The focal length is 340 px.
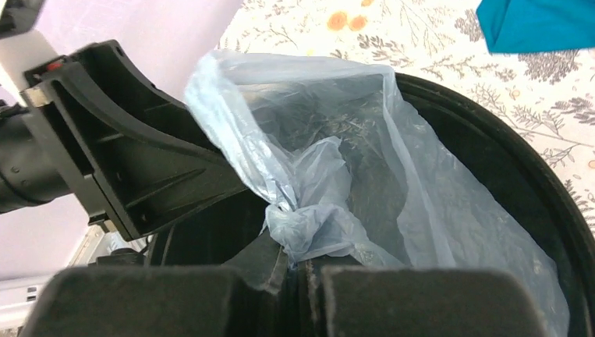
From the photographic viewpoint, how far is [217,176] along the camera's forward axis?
201 millimetres

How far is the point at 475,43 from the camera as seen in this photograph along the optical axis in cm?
42.4

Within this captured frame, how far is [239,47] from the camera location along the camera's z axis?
65.5cm

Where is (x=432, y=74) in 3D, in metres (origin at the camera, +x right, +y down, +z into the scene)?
(0.177, -0.124, 0.442)

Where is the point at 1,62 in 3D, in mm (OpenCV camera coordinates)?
(-139, -50, 157)

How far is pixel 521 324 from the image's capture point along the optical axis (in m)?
0.03

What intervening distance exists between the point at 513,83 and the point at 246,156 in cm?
39.8

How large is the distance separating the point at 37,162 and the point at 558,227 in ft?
0.81

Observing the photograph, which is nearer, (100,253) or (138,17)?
(138,17)

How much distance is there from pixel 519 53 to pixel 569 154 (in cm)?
13.2

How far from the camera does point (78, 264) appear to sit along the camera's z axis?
2.406 feet

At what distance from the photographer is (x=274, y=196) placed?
0.11 m

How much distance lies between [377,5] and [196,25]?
37.3cm

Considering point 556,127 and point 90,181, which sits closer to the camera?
point 90,181

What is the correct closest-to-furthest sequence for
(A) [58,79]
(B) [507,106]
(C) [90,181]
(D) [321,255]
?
(D) [321,255]
(A) [58,79]
(C) [90,181]
(B) [507,106]

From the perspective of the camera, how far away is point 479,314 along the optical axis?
0.102 feet

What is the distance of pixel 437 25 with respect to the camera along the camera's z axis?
1.498 ft

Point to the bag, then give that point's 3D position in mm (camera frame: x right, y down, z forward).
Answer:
(314, 222), at (5, 16, 98)
